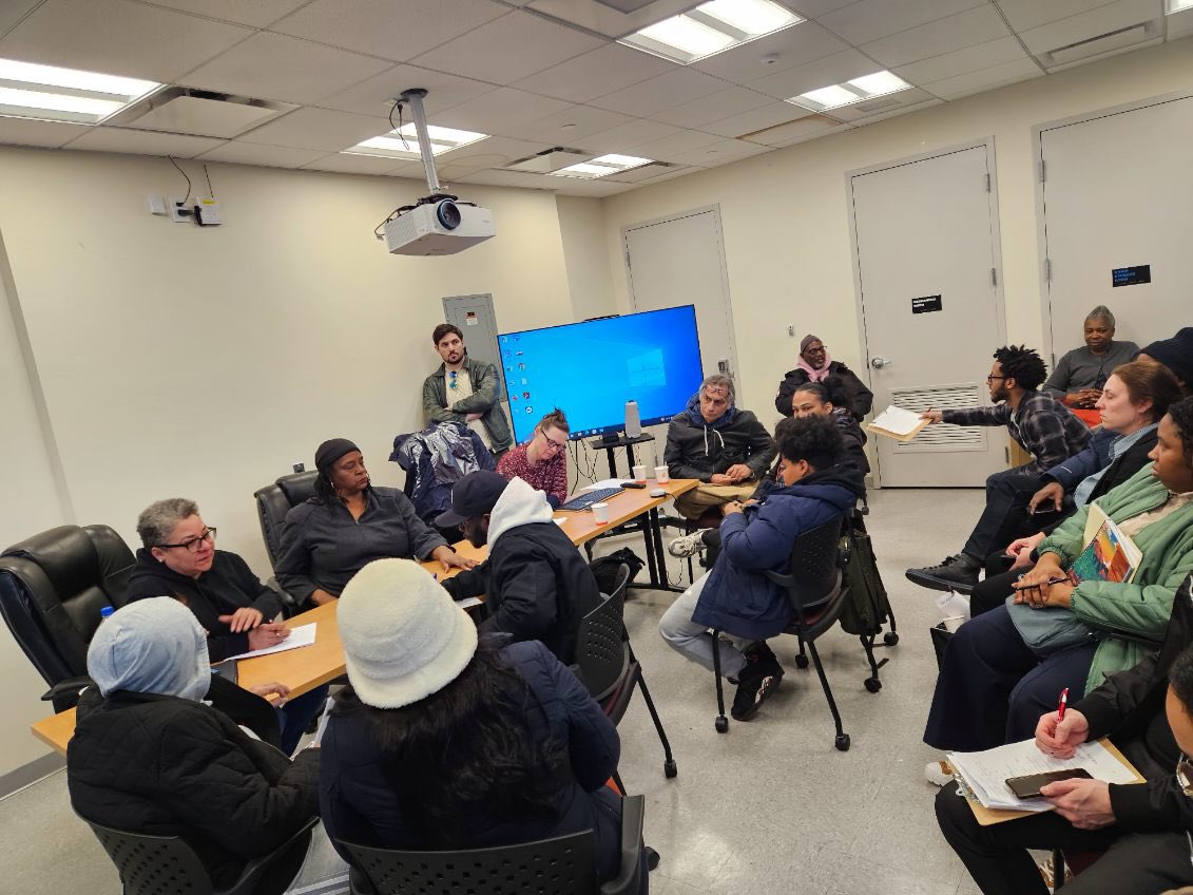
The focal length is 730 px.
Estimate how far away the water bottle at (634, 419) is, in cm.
474.6
